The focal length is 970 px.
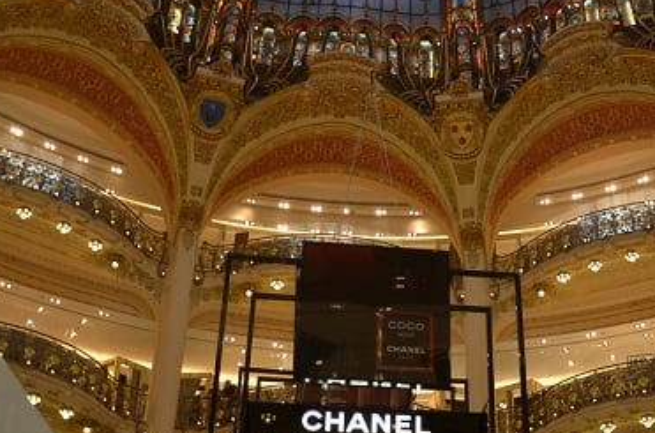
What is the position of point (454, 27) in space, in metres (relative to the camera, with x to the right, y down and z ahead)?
(3.22, -4.77, 24.78)

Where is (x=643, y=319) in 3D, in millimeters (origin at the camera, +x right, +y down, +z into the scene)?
(8042, 2592, 24118)

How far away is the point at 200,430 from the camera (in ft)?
73.6

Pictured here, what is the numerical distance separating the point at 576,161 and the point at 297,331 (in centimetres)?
1730

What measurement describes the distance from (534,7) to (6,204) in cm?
1341

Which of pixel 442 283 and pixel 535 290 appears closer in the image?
pixel 442 283

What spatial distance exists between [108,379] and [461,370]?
8.87 m

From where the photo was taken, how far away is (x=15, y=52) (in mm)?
22665

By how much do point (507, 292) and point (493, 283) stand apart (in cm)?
59

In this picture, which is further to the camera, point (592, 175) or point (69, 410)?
point (592, 175)

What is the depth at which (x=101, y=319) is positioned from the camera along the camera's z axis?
25.4 meters

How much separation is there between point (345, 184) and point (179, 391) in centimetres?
782

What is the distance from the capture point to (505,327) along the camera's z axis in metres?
23.8

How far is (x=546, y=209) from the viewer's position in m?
27.0

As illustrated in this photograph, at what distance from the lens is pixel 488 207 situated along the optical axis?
23549mm

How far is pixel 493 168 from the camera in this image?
77.9 feet

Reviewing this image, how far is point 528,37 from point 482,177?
12.0 ft

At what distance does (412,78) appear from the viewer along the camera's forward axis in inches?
964

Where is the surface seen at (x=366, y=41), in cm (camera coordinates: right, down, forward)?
(100, -441, 2500)

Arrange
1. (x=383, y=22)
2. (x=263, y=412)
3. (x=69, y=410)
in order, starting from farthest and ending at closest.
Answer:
1. (x=383, y=22)
2. (x=69, y=410)
3. (x=263, y=412)

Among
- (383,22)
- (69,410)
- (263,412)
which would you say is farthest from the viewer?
(383,22)

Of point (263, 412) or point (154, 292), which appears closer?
point (263, 412)

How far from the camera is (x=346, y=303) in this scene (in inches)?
351
